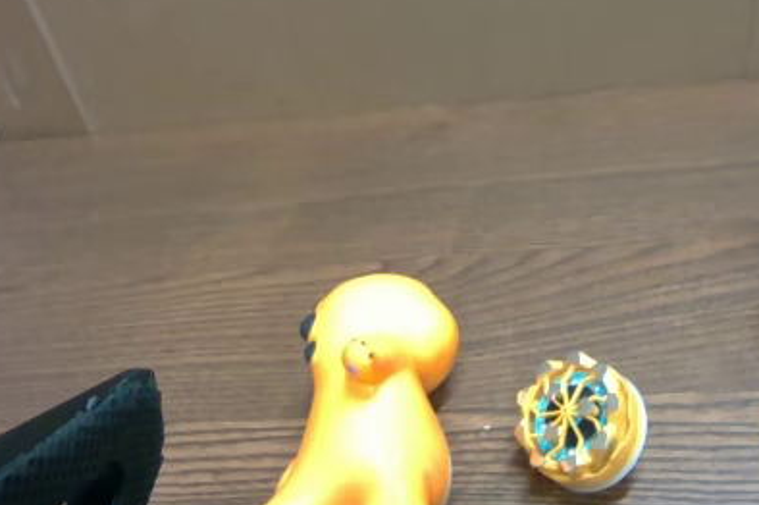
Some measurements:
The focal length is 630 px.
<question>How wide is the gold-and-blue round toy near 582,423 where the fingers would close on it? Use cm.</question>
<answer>5.0 cm</answer>
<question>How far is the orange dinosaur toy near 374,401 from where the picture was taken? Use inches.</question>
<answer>8.8 in</answer>
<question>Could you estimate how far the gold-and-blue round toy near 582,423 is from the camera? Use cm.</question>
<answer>24.7 cm</answer>
